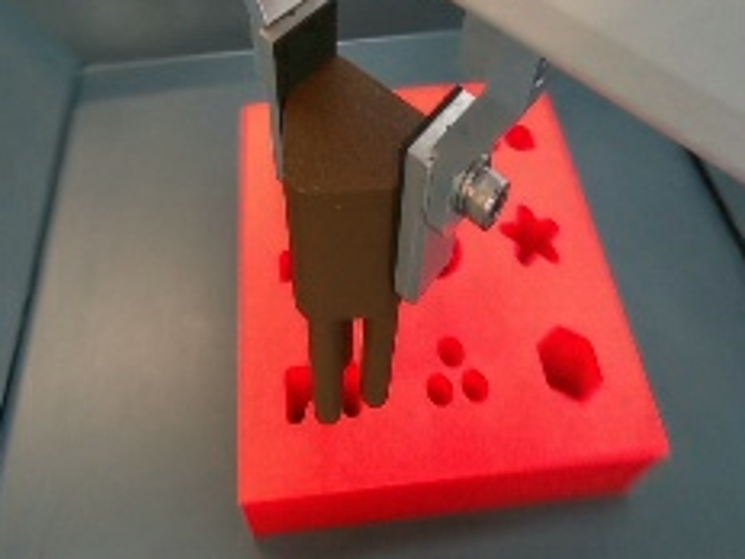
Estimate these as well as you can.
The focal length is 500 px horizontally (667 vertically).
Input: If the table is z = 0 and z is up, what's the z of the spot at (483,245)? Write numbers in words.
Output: five centimetres
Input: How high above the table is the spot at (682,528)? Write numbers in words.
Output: zero centimetres
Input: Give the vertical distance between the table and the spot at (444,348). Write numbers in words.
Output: four centimetres
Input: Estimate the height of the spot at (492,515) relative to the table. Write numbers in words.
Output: zero centimetres
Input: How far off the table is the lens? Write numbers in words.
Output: thirty centimetres
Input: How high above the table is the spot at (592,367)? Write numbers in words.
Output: four centimetres
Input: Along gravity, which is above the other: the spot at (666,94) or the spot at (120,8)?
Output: the spot at (666,94)
